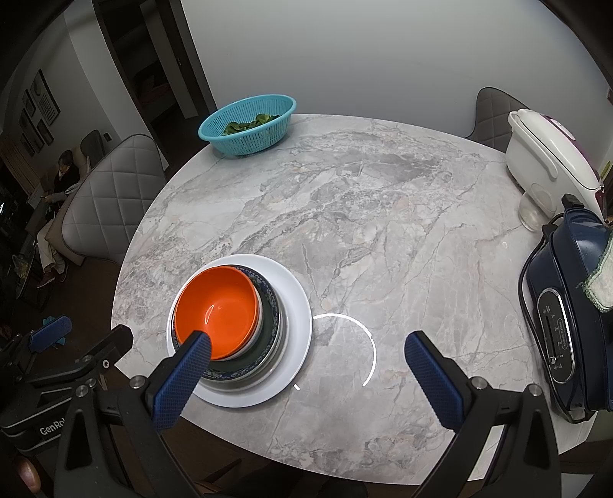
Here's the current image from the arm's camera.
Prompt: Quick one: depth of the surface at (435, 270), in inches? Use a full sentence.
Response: Relative to the camera, the surface at (435, 270) sits at a depth of 12.8 inches.

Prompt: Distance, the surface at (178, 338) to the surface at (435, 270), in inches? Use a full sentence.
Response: From the surface at (178, 338) to the surface at (435, 270) it is 14.5 inches.

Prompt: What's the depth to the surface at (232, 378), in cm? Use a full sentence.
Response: The estimated depth of the surface at (232, 378) from the camera is 22.7 centimeters.

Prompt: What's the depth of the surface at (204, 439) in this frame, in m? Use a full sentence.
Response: In camera coordinates, the surface at (204, 439) has a depth of 0.855 meters.

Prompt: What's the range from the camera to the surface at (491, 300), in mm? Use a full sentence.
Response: Looking through the camera, the surface at (491, 300) is about 286 millimeters away.

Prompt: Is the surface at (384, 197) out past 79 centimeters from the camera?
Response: no

